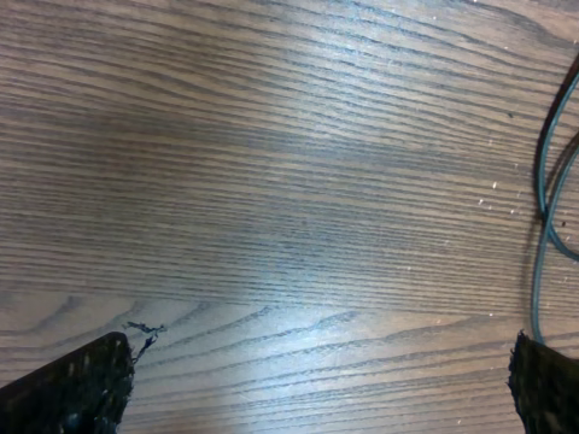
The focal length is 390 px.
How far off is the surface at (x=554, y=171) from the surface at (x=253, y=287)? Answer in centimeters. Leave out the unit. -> 17
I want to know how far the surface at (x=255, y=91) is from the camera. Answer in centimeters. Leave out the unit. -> 17
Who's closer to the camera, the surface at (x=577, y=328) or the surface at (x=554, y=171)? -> surface at (x=554, y=171)
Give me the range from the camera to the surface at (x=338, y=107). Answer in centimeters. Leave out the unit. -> 18
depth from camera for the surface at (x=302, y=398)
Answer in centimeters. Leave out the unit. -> 23
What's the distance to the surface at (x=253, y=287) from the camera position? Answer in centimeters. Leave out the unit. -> 21
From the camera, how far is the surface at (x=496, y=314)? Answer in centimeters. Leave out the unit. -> 22
